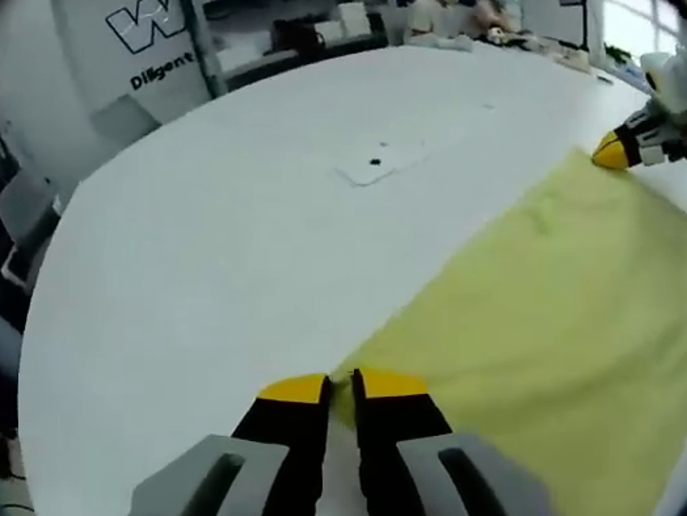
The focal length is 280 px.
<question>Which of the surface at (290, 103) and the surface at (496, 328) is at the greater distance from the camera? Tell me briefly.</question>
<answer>My answer is the surface at (290, 103).</answer>
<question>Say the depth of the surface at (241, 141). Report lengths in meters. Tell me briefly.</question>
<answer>The depth is 0.335 meters.</answer>
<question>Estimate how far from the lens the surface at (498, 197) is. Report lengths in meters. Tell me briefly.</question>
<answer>Close to 0.192 meters.</answer>
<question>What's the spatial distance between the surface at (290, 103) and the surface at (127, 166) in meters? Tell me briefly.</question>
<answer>Just about 0.349 meters.</answer>
